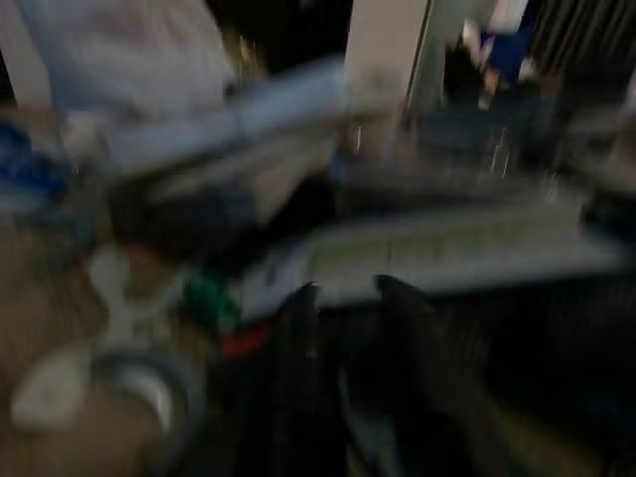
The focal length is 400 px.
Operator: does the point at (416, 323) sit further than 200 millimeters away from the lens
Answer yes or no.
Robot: No.
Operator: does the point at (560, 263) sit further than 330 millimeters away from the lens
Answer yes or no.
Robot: No.
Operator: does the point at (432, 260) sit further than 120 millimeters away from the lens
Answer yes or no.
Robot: Yes.
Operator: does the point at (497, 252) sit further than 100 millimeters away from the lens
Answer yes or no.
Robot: Yes.
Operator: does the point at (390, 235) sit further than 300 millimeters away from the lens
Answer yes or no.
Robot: No.
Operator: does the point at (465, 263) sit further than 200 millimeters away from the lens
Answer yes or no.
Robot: No.
